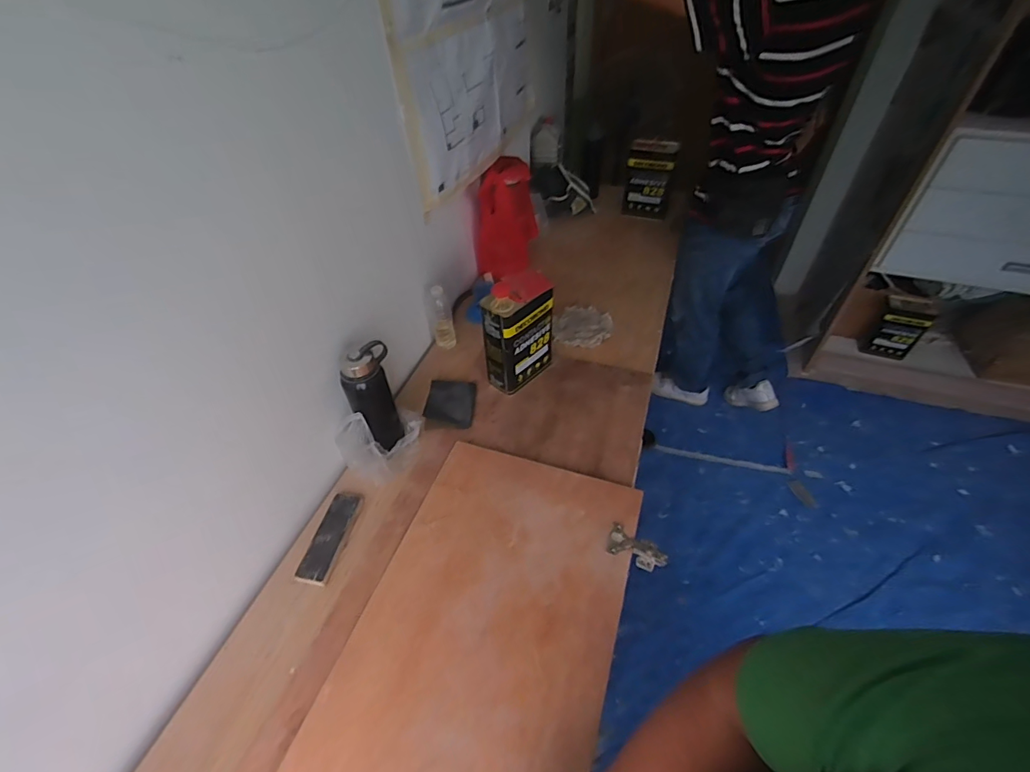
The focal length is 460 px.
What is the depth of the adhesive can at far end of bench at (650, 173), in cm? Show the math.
Edge pixels: (656, 138), (640, 216)
Real size ≈ 29.2 cm
Size in the image = √((656 − 640)² + (216 − 138)²) = 80 px
Depth = focal length × real size ÷ size in the image = 460 × 29.2 ÷ 80 = 167.9 cm
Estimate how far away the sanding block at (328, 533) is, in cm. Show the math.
Edge pixels: (353, 492), (307, 583)
Real size ≈ 19.8 cm
Size in the image = √((353 − 307)² + (583 − 492)²) = 102 px
Depth = focal length × real size ÷ size in the image = 460 × 19.8 ÷ 102 = 89.3 cm
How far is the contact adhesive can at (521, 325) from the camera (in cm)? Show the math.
Edge pixels: (508, 276), (519, 391)
Real size ≈ 27.5 cm
Size in the image = √((519 − 508)² + (391 − 276)²) = 116 px
Depth = focal length × real size ÷ size in the image = 460 × 27.5 ÷ 116 = 109.1 cm
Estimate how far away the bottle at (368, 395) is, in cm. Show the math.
Edge pixels: (363, 344), (386, 451)
Real size ≈ 23.0 cm
Size in the image = √((386 − 363)² + (451 − 344)²) = 109 px
Depth = focal length × real size ÷ size in the image = 460 × 23.0 ÷ 109 = 97.1 cm
